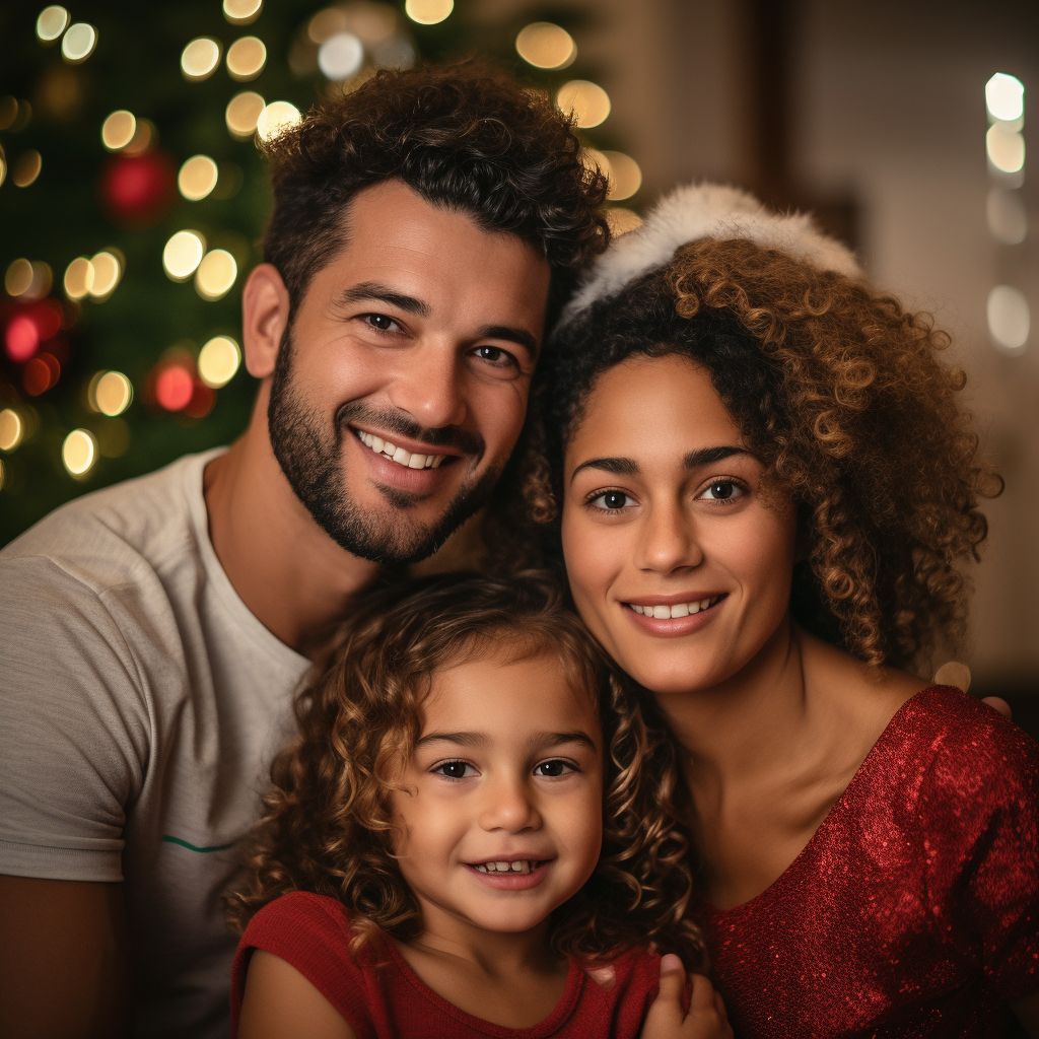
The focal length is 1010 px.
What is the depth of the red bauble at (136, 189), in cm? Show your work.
Edges: (97, 189), (175, 189)
True size ≈ 20.9 cm
Size in pixels = 175 − 97 = 78 px
Distance from the camera = focal length × true size ÷ size in pixels = 1010 × 20.9 ÷ 78 = 270.6 cm
